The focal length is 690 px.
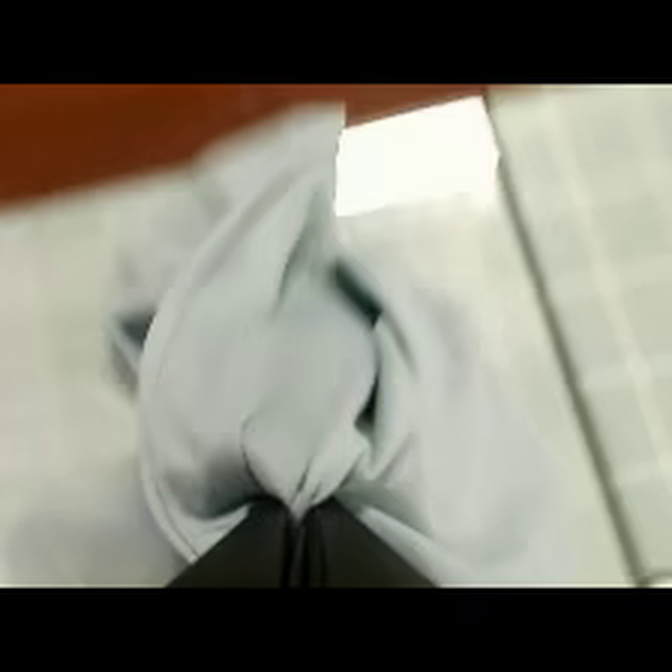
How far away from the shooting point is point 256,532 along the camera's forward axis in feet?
0.526

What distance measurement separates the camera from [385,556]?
0.146 m
